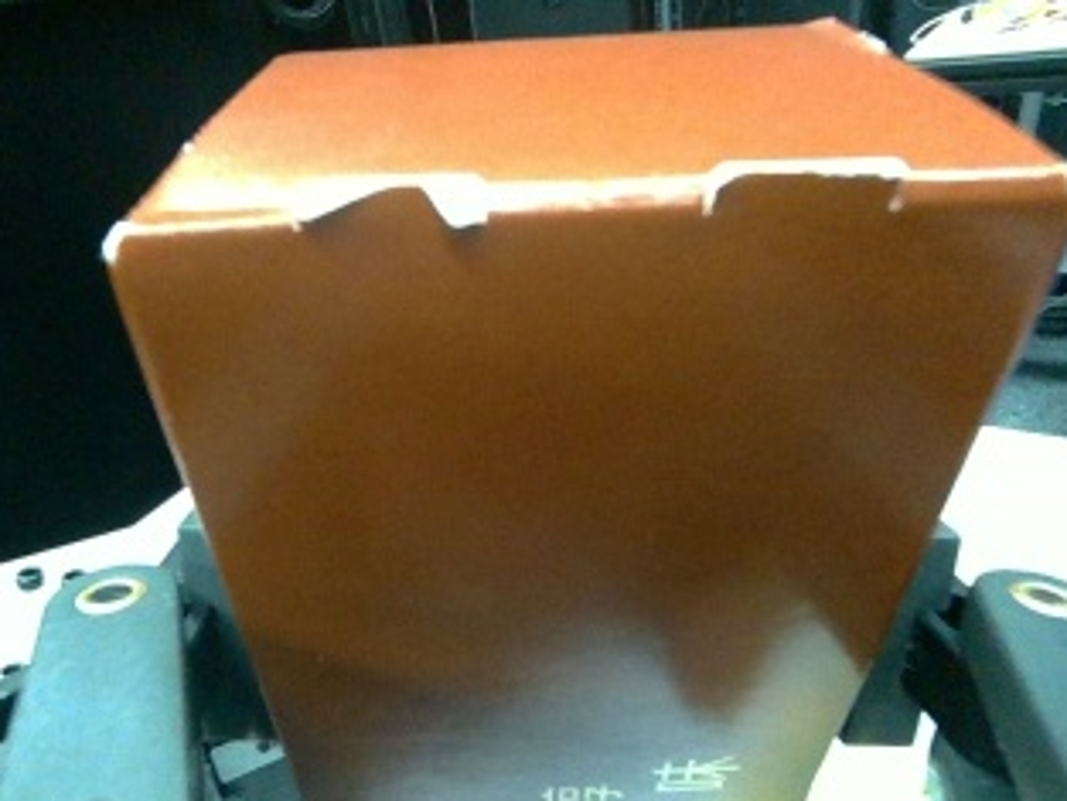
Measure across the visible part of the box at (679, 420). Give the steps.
Real size ≈ 6.0 cm
Edge pixels: (161, 420), (980, 420)
Size in the image = 980 − 161 = 819 px
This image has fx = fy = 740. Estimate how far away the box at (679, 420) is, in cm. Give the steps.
Distance from the camera = focal length × real size / size in the image = 740 × 6.0 / 819 = 5.4 cm
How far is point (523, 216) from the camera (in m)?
0.045
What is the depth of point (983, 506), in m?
0.407
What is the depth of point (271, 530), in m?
0.061
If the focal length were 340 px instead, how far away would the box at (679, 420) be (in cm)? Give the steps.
Distance from the camera = focal length × real size / size in the image = 340 × 6.0 / 819 = 2.5 cm
